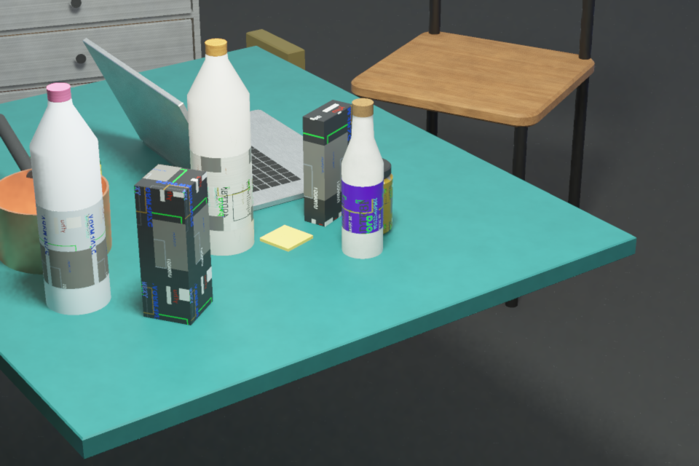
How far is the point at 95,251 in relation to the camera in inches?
76.61

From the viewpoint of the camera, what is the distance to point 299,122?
2.59m

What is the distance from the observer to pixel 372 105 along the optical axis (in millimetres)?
2036

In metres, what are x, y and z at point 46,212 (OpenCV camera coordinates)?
(-0.397, -0.026, 1.911)

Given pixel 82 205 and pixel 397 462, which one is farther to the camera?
pixel 397 462

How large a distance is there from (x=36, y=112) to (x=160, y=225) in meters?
0.83

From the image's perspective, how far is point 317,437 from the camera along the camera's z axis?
2.79 m

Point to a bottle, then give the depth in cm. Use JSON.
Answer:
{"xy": [69, 208], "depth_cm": 190.1}

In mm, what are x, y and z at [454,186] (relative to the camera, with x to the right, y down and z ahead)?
(169, -75, 2344)

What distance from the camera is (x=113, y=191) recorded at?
2326 millimetres

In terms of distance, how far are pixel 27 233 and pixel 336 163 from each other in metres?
0.47

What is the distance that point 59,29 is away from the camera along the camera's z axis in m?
3.32

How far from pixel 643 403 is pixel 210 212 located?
3.848ft

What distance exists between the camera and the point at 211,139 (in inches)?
80.54

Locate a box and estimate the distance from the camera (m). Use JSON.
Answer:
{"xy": [325, 160], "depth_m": 2.163}

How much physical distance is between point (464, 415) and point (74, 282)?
1.12 m

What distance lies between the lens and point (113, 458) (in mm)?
2728

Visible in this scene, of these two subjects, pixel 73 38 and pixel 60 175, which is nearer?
pixel 60 175

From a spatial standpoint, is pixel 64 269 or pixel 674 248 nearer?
pixel 64 269
